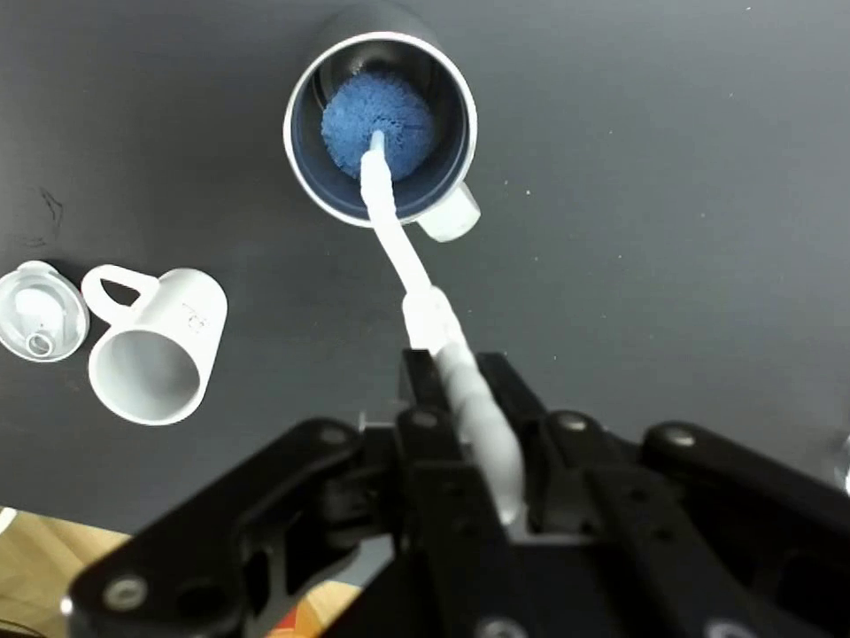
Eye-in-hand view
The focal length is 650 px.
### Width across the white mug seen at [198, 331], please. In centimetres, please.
About 8.8 cm, judging by the image.

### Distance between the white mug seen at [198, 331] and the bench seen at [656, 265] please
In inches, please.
Roughly 15.1 in in a straight line.

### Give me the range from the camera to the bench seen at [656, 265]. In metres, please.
It's 0.551 m away.

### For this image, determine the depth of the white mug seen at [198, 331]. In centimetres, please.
48.4 cm from the camera.

